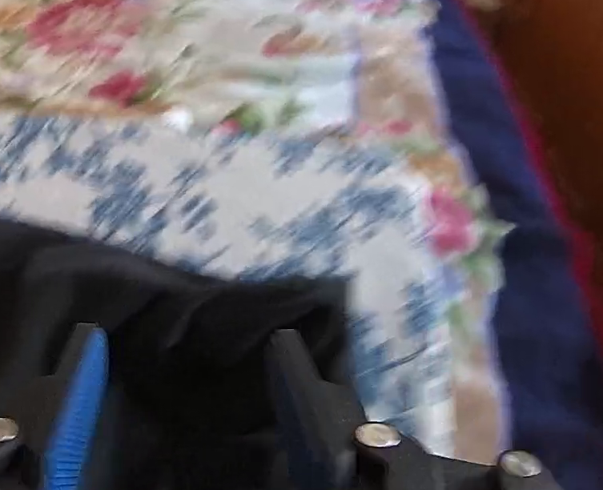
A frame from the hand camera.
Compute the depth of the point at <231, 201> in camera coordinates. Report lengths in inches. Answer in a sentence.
The point at <231, 201> has a depth from the camera of 10.1 inches.

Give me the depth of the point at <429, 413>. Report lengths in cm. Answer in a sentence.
The depth of the point at <429, 413> is 19.9 centimetres.

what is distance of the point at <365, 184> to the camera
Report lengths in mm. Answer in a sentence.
The camera sees the point at <365, 184> at a depth of 277 millimetres.

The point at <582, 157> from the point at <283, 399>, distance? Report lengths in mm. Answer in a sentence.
The distance from the point at <582, 157> to the point at <283, 399> is 1470 millimetres.

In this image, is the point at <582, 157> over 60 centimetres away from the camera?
Yes.

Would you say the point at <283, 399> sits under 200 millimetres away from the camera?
Yes.

